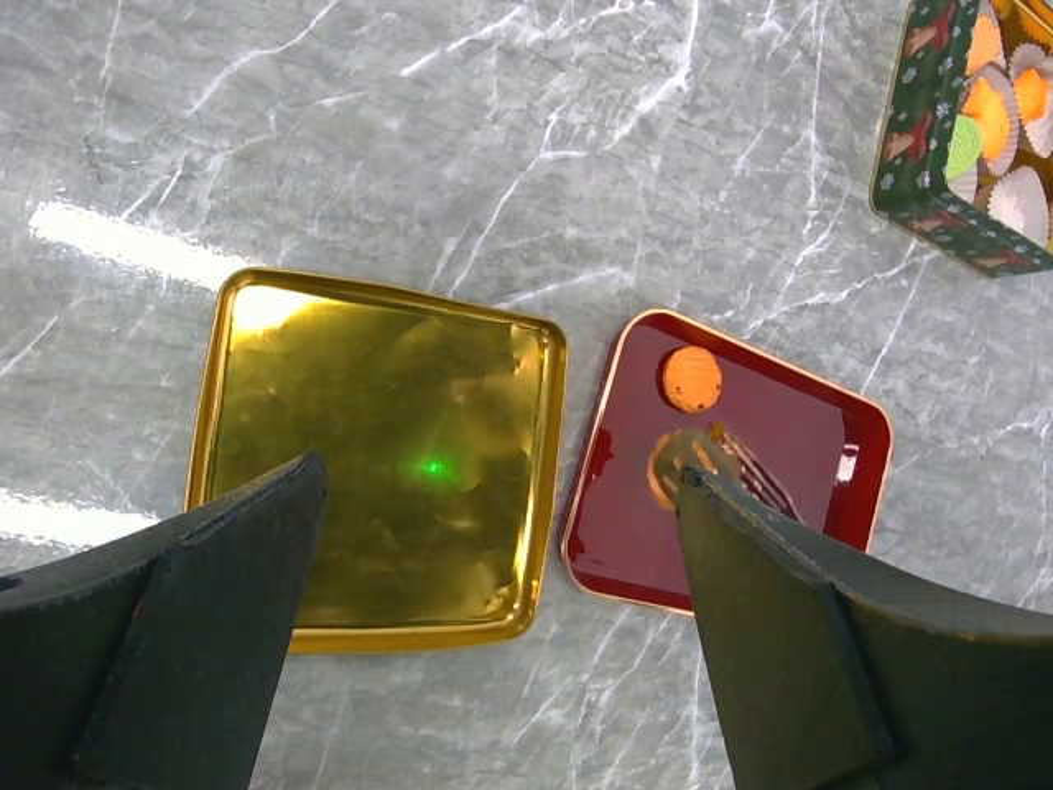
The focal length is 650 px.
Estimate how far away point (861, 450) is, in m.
0.458
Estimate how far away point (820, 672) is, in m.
0.077
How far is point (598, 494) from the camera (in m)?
0.374
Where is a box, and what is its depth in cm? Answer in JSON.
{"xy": [971, 134], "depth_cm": 45.5}
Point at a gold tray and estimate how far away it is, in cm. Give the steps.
Pixel: (380, 453)
Edge pixels: (190, 448), (554, 500)
Size in pixels = √((554 − 190)² + (500 − 448)²) = 368 px
Actual size ≈ 18.4 cm
Depth = focal length × actual size / size in pixels = 650 × 18.4 / 368 = 32.5 cm
